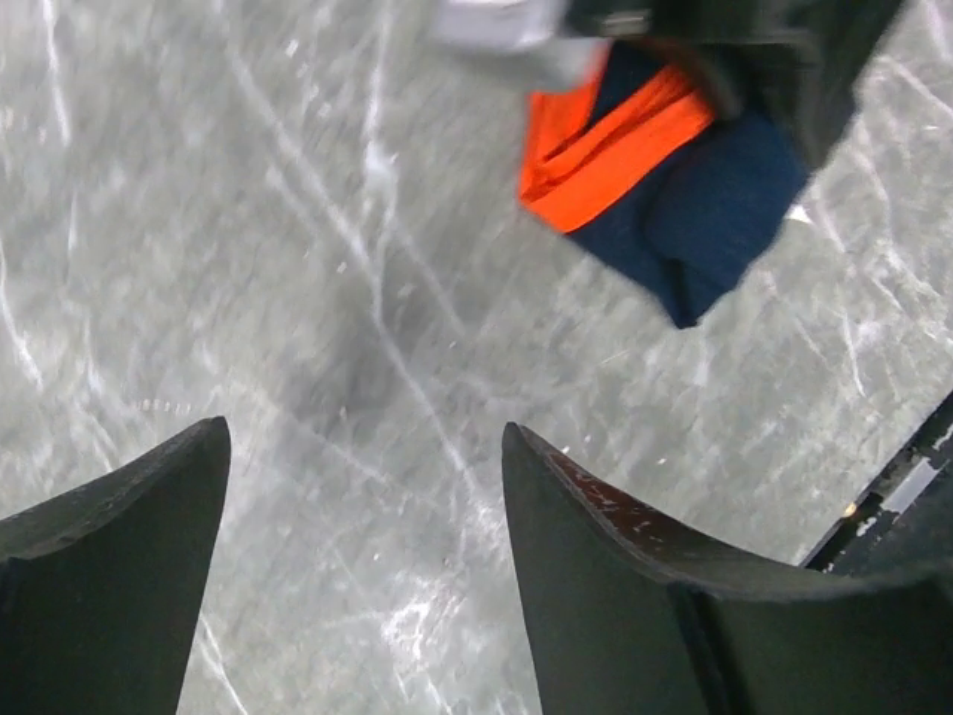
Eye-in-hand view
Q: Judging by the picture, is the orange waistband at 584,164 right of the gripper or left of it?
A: Right.
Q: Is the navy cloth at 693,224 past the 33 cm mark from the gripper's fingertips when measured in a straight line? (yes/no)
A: No.
